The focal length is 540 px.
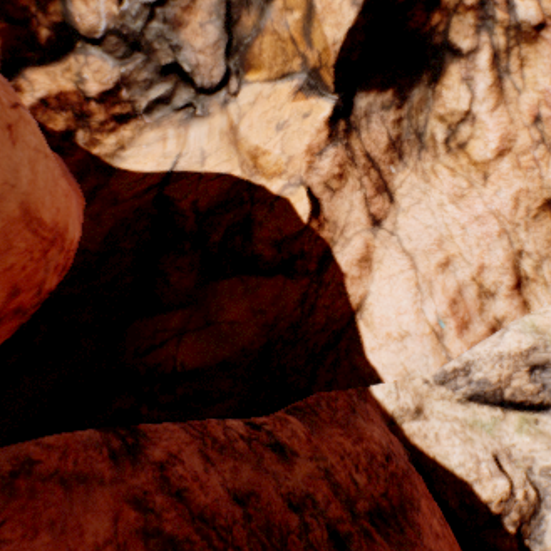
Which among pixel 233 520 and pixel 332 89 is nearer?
pixel 233 520

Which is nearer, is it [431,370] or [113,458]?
[113,458]

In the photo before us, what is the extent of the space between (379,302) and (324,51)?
611 centimetres

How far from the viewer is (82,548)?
5.47 m

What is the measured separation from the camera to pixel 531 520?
9.05 meters

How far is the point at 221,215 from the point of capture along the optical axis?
1239 cm

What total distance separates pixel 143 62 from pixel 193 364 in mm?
8979

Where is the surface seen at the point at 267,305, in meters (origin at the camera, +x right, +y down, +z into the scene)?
(-0.11, 0.55, 10.67)

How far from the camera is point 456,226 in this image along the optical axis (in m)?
11.9

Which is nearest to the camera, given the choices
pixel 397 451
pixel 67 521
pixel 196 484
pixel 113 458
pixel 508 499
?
pixel 67 521

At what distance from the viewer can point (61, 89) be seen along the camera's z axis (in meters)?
13.7

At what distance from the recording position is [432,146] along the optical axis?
1338 cm

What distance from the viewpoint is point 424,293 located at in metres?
11.1

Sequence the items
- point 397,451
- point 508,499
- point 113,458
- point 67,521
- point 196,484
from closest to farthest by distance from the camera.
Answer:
1. point 67,521
2. point 196,484
3. point 113,458
4. point 397,451
5. point 508,499

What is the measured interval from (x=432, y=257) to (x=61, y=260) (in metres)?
7.58

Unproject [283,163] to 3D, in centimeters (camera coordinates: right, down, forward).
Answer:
(24, -257, 1200)

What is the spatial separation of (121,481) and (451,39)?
1195 cm

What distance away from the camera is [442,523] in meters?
7.52

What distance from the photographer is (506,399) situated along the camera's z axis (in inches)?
369

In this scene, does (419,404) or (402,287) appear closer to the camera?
(419,404)

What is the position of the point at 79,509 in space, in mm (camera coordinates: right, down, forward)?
(-1947, 2354, 5921)

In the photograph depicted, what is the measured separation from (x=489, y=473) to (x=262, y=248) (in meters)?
6.00

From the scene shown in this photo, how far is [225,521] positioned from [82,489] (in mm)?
1581
